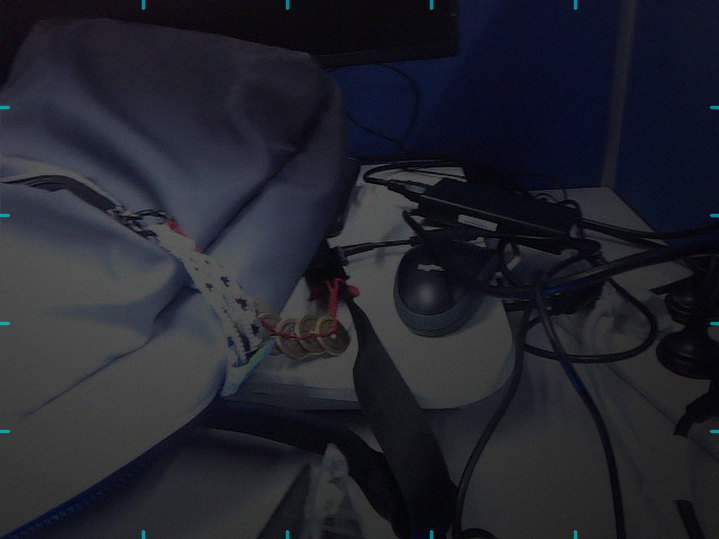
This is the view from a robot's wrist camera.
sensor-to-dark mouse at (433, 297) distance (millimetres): 332
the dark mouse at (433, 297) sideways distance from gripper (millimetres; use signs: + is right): +48
